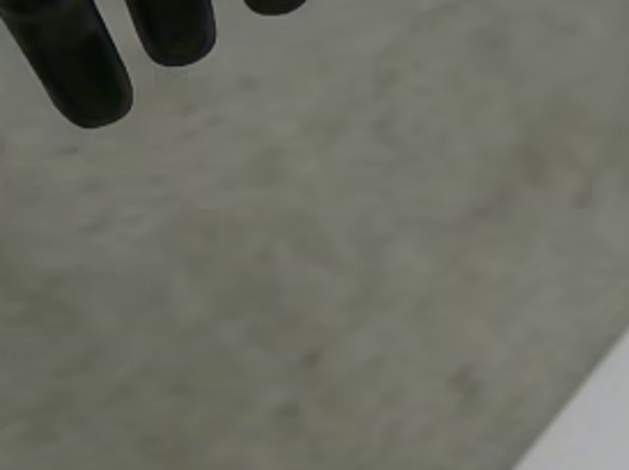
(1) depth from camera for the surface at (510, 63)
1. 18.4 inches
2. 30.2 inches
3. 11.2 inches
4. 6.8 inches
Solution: 2.
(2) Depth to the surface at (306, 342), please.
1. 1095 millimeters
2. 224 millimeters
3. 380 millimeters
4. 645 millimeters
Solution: 4.
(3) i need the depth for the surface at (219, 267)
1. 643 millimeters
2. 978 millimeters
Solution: 1.
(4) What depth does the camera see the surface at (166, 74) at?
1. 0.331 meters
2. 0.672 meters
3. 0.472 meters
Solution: 2.
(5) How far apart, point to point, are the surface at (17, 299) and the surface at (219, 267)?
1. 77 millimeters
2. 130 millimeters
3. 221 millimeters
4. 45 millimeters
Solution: 2.
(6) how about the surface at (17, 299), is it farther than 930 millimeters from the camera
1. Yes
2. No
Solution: 2.
